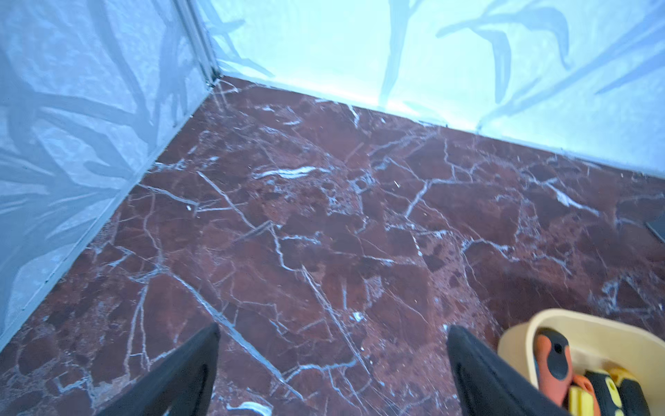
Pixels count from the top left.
Align with the box seen at (x=517, y=332): left or right? Format: JSON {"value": "right"}
Given the gripper's current pointing direction, how far ahead of the fingertips is the box seen at (x=517, y=332)? Report lengths in mm. Format: JSON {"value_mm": 101}
